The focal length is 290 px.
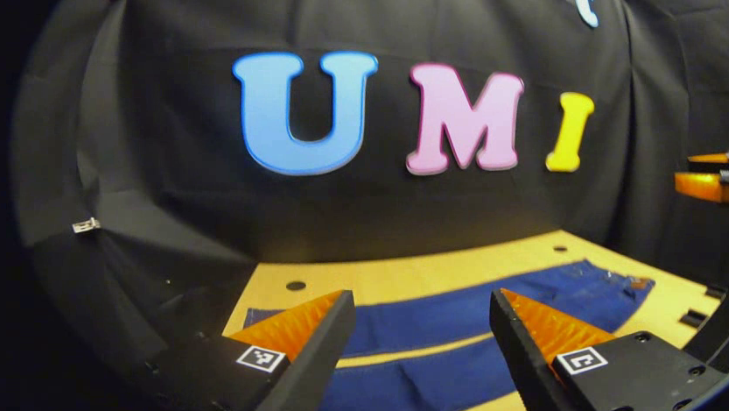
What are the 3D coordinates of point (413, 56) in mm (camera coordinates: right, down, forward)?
(100, -389, 555)

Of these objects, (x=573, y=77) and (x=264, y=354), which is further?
(x=573, y=77)

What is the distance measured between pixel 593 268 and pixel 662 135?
693 mm

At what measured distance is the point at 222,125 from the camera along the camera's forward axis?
1.916 ft

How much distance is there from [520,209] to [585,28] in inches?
29.21

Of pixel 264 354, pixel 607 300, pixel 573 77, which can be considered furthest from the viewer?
pixel 573 77

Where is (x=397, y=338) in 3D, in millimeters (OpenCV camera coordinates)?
(51, 307, 506)

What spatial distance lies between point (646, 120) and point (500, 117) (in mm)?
692

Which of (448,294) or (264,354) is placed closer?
(264,354)

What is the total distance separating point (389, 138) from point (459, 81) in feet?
0.793

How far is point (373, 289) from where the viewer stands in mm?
715

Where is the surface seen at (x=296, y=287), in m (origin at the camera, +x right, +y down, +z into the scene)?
(-0.195, 0.258, 0.731)

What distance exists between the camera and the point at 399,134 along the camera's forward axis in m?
0.645

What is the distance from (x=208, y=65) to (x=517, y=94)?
31.45 inches

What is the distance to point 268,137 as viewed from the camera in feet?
1.963

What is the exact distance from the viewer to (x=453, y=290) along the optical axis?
2.123 feet

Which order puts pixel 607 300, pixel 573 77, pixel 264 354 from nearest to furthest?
1. pixel 264 354
2. pixel 607 300
3. pixel 573 77

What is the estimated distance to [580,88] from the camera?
60.0cm

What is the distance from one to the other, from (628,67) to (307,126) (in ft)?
3.708

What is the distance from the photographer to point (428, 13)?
0.500 meters

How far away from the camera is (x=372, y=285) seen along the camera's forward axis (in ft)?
2.403

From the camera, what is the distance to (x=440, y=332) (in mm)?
505
